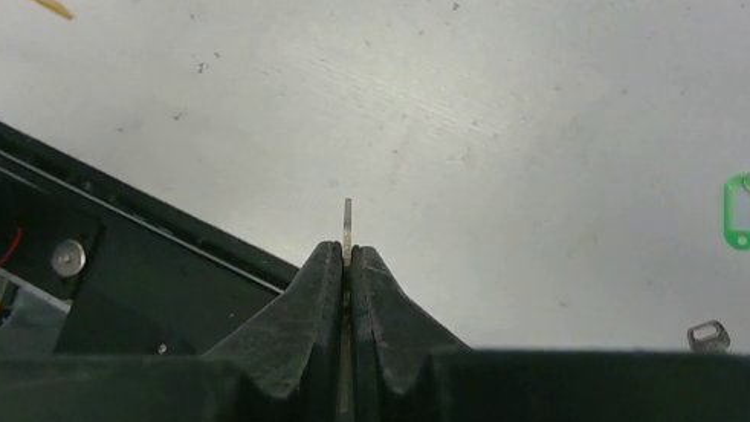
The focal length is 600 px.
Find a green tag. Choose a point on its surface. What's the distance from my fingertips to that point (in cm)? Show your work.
Where the fingertips would meet: at (345, 257), depth: about 14.9 cm
Green tag: at (743, 191), depth: about 39.2 cm
Forward = object depth - fingertip depth = 39.2 - 14.9 = 24.3 cm
Right of the fingertips: about 25.7 cm
Down from the fingertips: about -1.2 cm
Distance = sqrt(forward^2 + right^2 + down^2) = sqrt(24.3^2 + 25.7^2 + (-1.2)^2) = 35.4 cm
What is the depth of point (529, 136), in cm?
42.1
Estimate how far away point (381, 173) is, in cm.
44.0
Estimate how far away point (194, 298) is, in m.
0.46
